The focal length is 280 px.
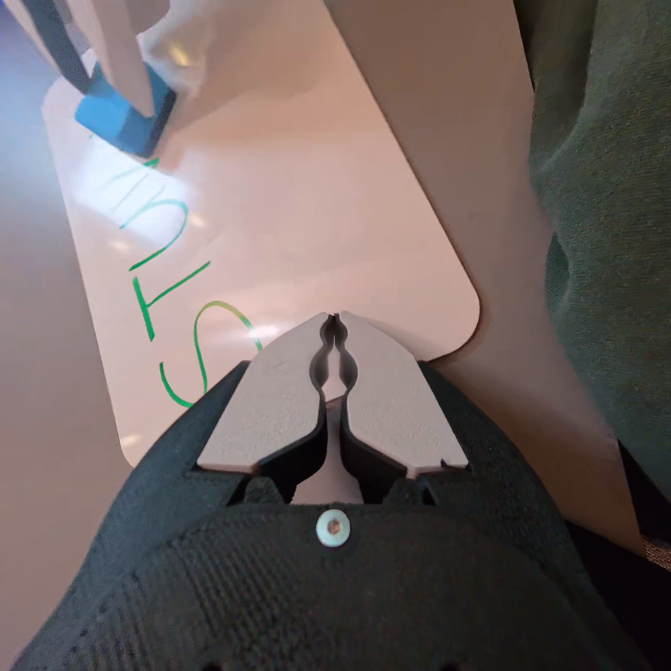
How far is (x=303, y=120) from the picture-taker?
0.163m

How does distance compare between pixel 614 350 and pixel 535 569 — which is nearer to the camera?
pixel 535 569

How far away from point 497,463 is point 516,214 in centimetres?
11.6

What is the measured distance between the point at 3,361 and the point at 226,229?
22.8cm

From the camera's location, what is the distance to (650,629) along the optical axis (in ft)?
0.305

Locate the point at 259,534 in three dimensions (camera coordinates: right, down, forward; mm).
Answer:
(-13, 35, 49)

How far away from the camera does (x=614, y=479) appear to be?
112 millimetres

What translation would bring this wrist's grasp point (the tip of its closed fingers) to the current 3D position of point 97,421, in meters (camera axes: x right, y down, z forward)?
(-0.164, 0.068, 0.050)

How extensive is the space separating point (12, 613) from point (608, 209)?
419 mm

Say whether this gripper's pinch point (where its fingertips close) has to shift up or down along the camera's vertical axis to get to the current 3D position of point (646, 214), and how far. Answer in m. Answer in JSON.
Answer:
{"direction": "up", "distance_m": 0.027}

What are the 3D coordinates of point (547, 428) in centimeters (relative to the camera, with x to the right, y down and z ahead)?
(9.0, 3.9, 12.0)

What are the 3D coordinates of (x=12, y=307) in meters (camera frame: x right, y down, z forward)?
(-0.265, -0.023, 0.231)

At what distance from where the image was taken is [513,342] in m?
0.126

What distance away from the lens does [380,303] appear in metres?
0.144

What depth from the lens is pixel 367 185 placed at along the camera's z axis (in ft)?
0.491

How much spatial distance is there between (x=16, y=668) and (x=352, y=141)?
198 mm

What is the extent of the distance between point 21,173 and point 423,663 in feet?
1.283

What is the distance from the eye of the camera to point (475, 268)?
13.2 centimetres

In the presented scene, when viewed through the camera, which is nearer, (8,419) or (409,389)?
(409,389)

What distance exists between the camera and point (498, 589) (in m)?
0.043

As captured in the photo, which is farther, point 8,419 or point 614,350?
point 8,419

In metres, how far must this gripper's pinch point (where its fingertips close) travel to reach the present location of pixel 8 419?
0.280

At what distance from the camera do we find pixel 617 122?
0.284ft

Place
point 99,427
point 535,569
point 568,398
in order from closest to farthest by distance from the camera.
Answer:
point 535,569 → point 568,398 → point 99,427

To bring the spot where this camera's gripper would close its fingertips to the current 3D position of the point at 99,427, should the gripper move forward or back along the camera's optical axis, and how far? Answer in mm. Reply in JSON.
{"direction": "forward", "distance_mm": 49}

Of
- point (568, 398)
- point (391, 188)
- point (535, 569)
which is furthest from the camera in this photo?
point (391, 188)

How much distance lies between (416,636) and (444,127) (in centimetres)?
18.3
